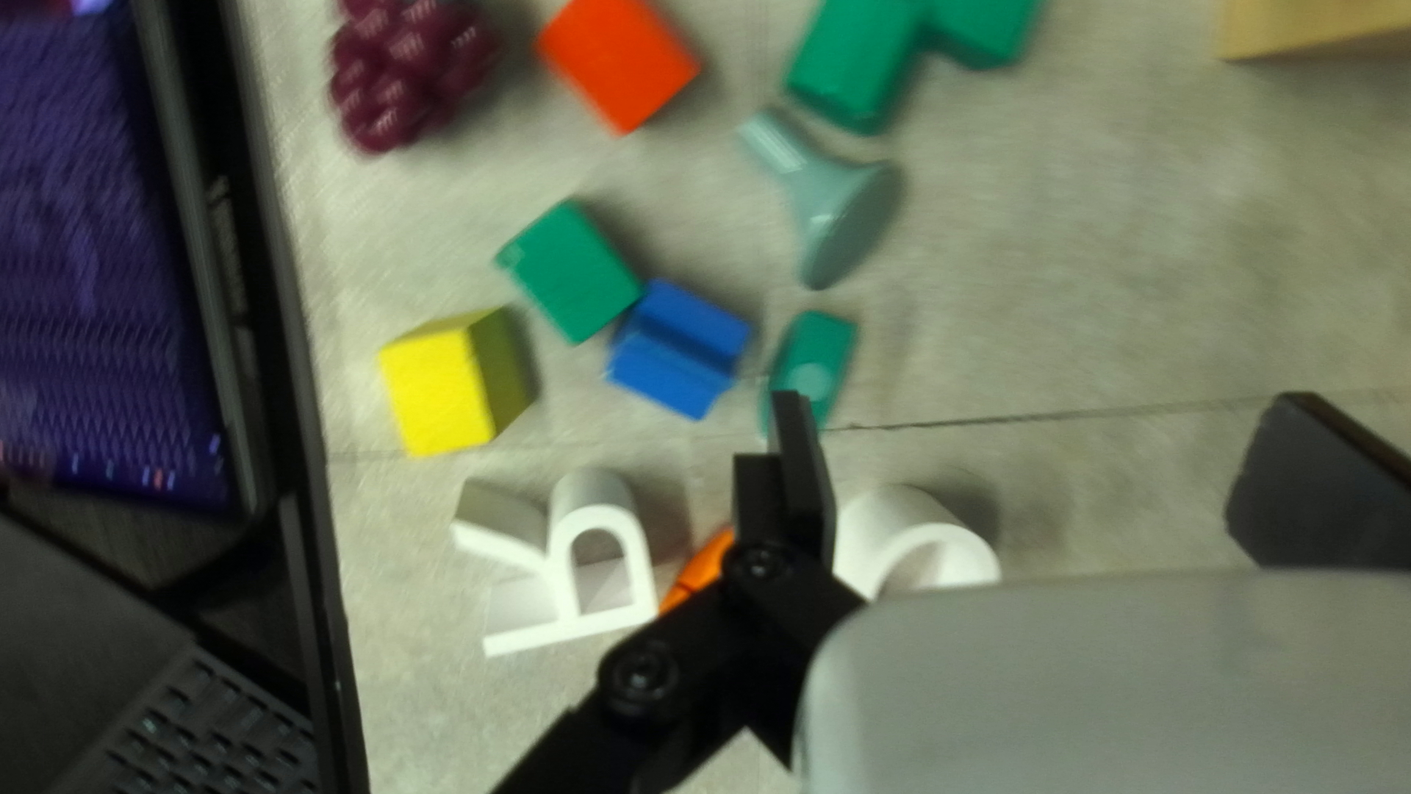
**Question:** how wide the blue block at (678,345) is?
(a) 4.3 cm (b) 33.8 cm (c) 8.5 cm (d) 16.9 cm
**Answer:** a

**Question:** Work out how far the blue block at (678,345) is from the camera's viewpoint.
(a) 111.5 cm (b) 27.2 cm (c) 55.1 cm
**Answer:** b

